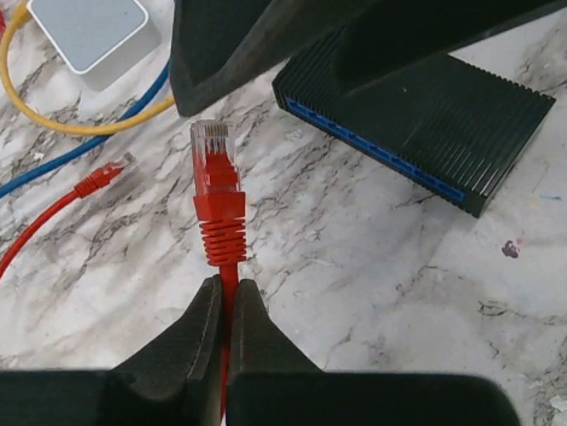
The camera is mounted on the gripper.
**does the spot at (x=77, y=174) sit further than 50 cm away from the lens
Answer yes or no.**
no

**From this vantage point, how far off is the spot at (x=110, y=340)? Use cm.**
Roughly 28.2 cm from the viewpoint.

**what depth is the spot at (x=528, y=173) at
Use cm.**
It's roughly 26.7 cm from the lens.

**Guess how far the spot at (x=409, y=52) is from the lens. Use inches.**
5.9 in, roughly.

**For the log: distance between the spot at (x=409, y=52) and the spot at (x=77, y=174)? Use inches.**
10.2 in or so.

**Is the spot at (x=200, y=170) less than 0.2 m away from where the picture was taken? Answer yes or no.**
yes

